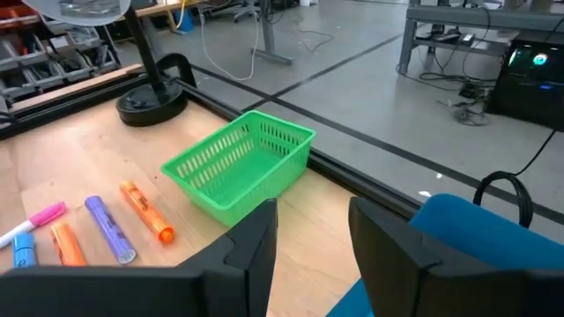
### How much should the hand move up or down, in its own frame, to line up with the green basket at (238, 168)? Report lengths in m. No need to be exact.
0.09m down.

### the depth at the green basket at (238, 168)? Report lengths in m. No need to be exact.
0.39m.

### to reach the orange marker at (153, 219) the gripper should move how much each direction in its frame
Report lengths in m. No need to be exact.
0.15m left, 0.12m down, 0.17m forward.

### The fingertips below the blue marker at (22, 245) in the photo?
No.

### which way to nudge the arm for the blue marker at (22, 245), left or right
Left.

